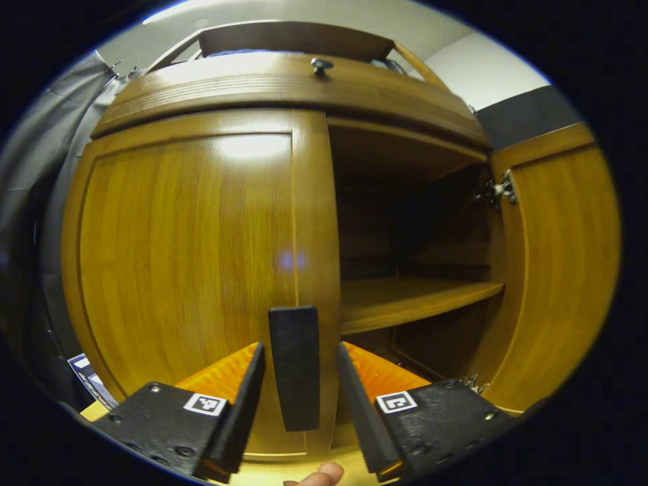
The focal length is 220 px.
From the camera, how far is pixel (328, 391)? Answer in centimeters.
~13.6 centimeters
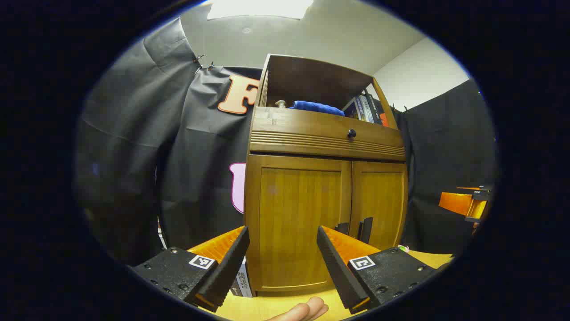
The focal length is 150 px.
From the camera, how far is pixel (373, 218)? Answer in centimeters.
~33.9 centimeters
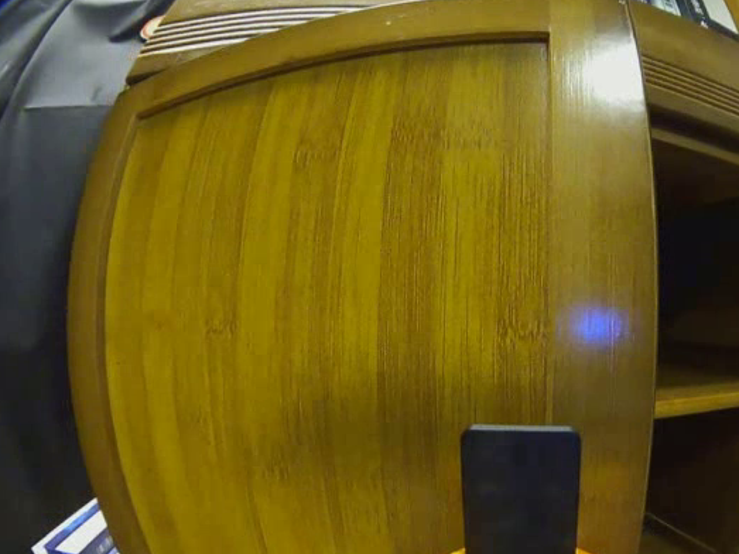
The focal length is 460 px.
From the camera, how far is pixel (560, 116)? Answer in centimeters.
~13.9 centimeters
